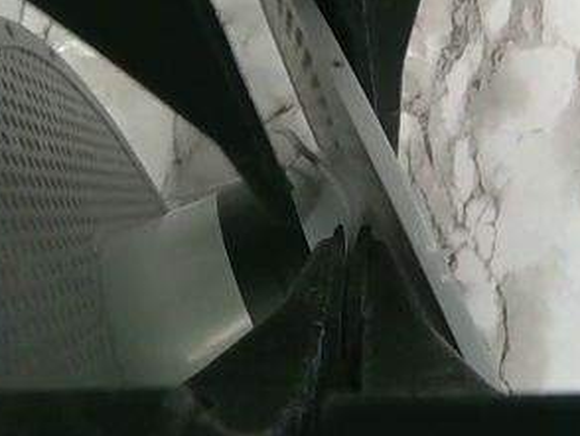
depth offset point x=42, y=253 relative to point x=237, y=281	-28 millimetres.
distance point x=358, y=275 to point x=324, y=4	50 millimetres.
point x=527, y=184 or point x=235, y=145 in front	Point x=235, y=145.
